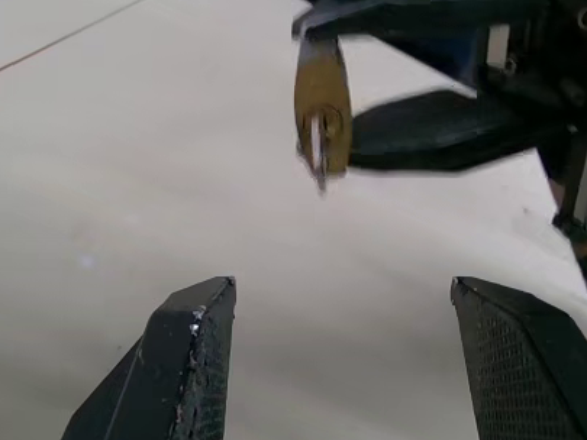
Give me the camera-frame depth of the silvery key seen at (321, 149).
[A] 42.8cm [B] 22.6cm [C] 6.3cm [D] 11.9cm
[D]
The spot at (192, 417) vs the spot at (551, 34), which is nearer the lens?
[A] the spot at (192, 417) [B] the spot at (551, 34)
[A]
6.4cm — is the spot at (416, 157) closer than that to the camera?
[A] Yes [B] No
[B]
